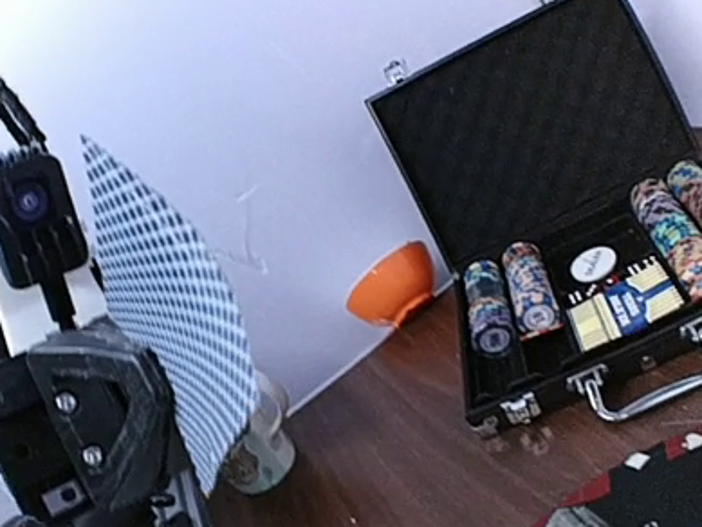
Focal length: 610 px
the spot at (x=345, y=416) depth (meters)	0.610
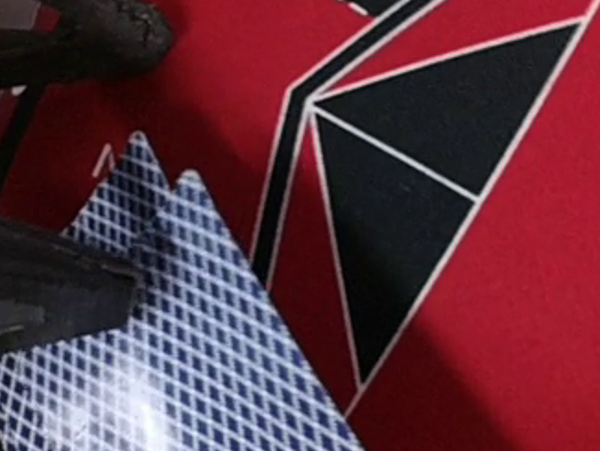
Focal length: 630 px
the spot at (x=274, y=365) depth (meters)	0.098
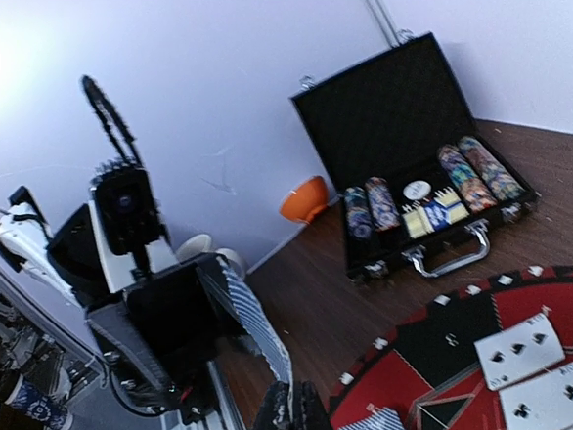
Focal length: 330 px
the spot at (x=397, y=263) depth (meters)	0.442
